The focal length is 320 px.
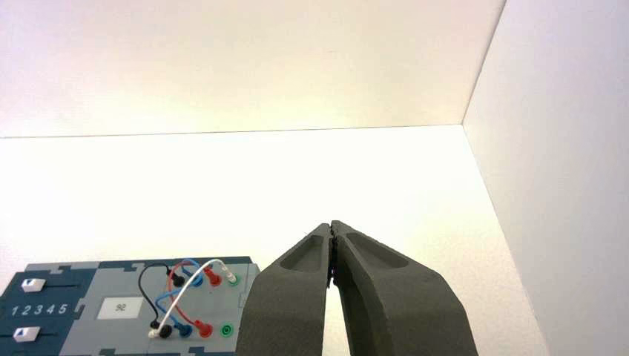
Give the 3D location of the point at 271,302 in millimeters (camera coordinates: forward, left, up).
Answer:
(72, 9, -29)

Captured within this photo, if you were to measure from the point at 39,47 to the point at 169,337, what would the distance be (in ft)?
1.845

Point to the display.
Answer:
[119,307]

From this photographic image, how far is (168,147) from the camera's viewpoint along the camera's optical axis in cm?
66.0

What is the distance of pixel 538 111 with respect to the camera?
424 mm

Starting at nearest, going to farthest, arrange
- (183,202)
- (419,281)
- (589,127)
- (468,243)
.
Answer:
(419,281) → (589,127) → (468,243) → (183,202)

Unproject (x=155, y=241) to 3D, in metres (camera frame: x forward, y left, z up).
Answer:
(0.516, 0.259, -0.108)

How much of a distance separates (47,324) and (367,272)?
1.490 feet

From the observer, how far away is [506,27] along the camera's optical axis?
19.42 inches

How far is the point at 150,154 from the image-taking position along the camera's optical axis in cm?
64.9

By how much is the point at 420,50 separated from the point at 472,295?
39.7cm

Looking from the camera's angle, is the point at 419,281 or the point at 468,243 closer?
the point at 419,281

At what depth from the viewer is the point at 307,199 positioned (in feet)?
1.795

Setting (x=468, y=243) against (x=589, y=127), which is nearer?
(x=589, y=127)

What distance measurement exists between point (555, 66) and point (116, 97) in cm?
73.7

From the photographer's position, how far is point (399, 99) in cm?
61.2

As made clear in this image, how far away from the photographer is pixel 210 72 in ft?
1.906

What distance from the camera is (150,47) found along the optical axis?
0.550 m
